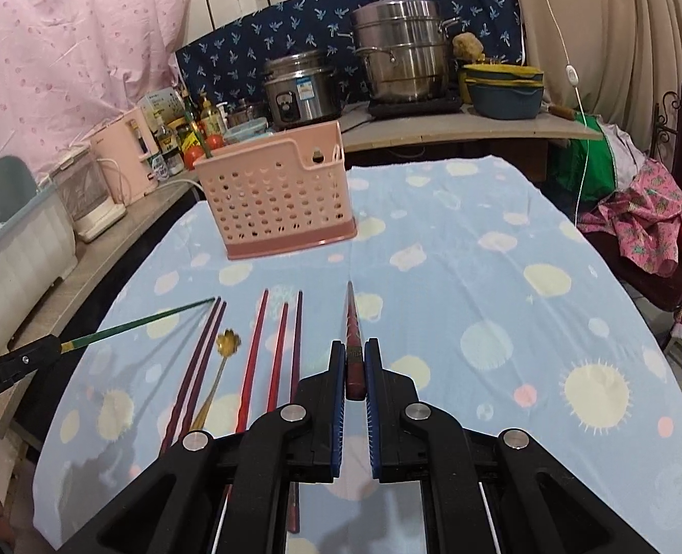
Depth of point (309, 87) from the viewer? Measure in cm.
87.9 centimeters

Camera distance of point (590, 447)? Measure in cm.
14.6 centimeters

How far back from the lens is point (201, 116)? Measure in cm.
105.9 centimeters

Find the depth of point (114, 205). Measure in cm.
68.0 centimeters

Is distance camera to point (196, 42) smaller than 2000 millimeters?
Yes

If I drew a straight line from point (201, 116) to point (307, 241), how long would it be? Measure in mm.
1017 millimeters

